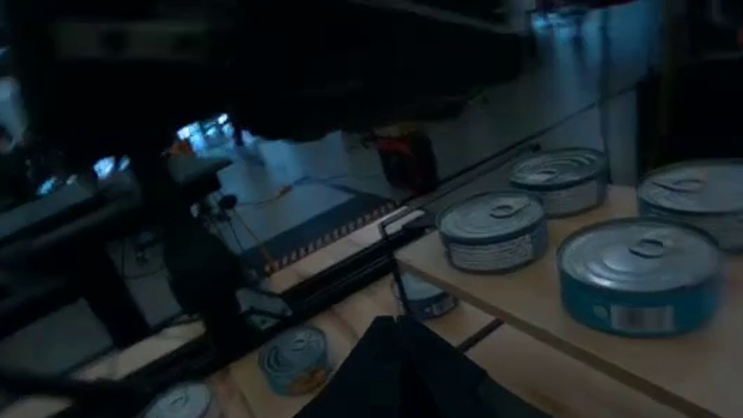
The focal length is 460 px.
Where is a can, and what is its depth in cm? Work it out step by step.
Position in the image: (493, 227)
Edge pixels: (445, 245), (544, 220)
Span in the image = √((544 − 445)² + (245 − 220)²) = 102 px
Actual span ≈ 7.7 cm
Depth = focal length × actual span ÷ span in the image = 460 × 7.7 ÷ 102 = 34.7 cm
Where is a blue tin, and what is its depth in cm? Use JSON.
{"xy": [639, 265], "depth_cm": 26.3}
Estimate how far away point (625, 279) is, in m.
0.256
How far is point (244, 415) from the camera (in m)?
0.509
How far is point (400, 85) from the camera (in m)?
0.133
